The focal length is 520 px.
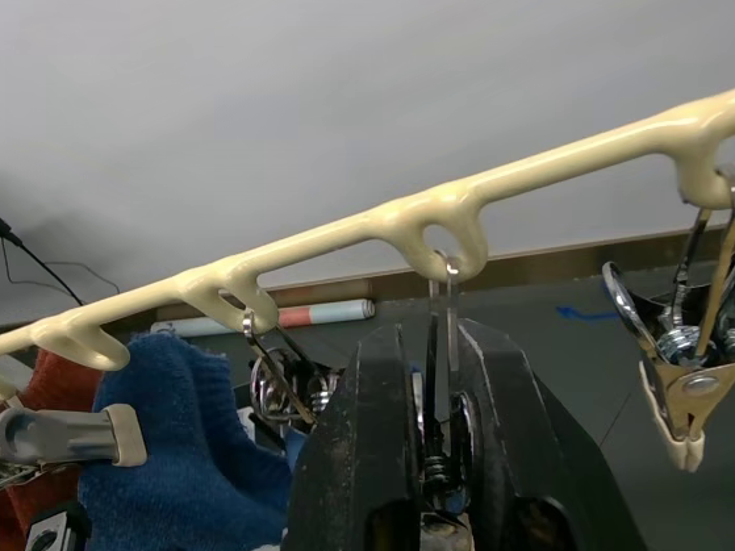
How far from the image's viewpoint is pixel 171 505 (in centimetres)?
14.5

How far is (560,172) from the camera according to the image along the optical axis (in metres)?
0.09

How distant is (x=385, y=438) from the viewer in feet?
0.21

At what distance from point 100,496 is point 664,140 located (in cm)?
16.0

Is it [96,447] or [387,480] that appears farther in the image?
[96,447]

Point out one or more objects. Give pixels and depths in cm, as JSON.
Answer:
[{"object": "clip", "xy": [437, 474], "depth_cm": 8.2}]

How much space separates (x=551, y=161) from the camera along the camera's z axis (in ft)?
0.30

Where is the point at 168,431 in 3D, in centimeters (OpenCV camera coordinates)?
(-6.0, 4.7, 15.5)

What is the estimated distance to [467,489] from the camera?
76mm

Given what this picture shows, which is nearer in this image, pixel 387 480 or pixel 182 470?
pixel 387 480

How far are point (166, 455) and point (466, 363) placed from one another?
0.11 meters

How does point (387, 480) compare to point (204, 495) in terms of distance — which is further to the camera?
point (204, 495)

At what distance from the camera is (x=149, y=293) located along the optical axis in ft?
0.41

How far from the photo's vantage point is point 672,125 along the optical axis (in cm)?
8.8

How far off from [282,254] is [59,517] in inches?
3.44

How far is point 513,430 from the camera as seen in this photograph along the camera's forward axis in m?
0.07

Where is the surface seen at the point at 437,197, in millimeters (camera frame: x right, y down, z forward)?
(13, -15, 98)

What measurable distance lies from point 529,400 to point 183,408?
0.397ft
